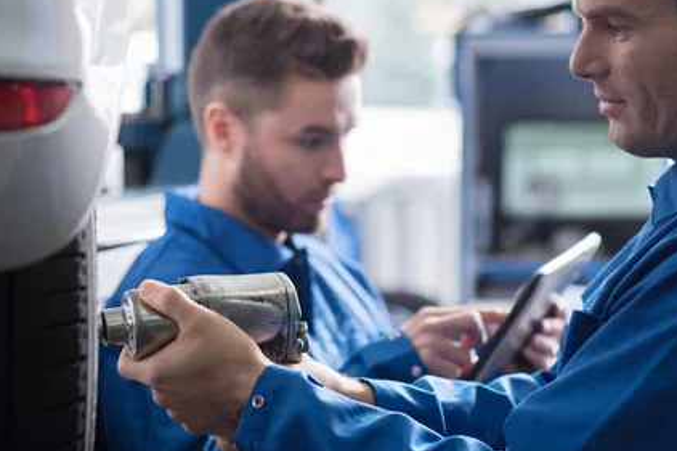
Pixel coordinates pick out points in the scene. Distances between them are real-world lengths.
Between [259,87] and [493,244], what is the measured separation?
1603 millimetres

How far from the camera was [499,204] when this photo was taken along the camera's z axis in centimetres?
342

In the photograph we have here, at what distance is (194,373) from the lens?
3.53 ft

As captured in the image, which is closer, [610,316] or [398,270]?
[610,316]

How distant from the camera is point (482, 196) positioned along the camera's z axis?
11.0 ft

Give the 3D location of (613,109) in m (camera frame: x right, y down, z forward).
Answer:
(0.30, -0.13, 1.20)

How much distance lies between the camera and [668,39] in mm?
1130

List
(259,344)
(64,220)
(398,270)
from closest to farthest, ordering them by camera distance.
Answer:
(64,220), (259,344), (398,270)

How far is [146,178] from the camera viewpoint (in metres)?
2.88

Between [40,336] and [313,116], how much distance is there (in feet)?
2.96

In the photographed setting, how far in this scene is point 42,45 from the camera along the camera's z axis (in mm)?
933

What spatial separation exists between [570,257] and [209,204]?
2.15ft

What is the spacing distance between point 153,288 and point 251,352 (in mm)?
118

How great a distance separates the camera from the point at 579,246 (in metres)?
1.84

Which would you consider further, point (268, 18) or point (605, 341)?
point (268, 18)

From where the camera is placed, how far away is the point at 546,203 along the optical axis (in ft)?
11.2

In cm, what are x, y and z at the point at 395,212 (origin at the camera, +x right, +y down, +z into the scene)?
(22, -5, 427)

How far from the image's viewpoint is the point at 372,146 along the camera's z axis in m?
4.61

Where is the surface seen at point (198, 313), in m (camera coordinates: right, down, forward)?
(-0.14, 0.09, 1.06)

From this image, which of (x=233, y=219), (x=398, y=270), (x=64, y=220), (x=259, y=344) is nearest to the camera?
(x=64, y=220)

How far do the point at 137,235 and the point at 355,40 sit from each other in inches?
21.7

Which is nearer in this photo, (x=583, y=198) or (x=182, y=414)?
(x=182, y=414)

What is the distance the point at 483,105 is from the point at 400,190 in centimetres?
83
